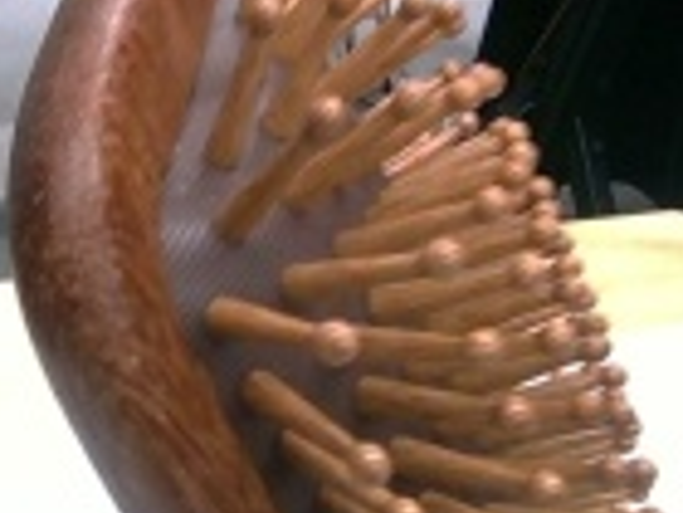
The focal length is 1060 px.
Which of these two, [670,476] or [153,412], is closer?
[153,412]

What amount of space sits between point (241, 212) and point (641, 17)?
4.747 ft

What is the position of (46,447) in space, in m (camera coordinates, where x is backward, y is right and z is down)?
(-0.319, -0.090, 0.058)

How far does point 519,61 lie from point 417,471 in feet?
4.793

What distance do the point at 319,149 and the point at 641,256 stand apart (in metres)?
0.500

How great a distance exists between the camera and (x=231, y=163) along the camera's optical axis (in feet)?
0.249

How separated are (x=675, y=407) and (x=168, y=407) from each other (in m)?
0.387

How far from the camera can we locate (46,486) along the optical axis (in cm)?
30.6

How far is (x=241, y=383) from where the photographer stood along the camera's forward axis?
0.240 feet

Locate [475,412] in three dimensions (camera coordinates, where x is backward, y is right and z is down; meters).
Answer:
(-0.078, 0.009, 0.011)

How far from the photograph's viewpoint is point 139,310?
0.074 metres

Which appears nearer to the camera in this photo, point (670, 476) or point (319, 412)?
point (319, 412)

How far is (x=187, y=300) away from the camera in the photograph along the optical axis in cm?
7.2

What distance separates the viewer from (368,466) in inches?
2.87

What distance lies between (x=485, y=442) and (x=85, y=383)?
0.029 meters

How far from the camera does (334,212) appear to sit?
0.078 metres

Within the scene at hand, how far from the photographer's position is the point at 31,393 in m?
0.336

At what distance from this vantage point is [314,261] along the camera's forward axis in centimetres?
7.7

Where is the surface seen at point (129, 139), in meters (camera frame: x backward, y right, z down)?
(-0.078, -0.016, -0.009)
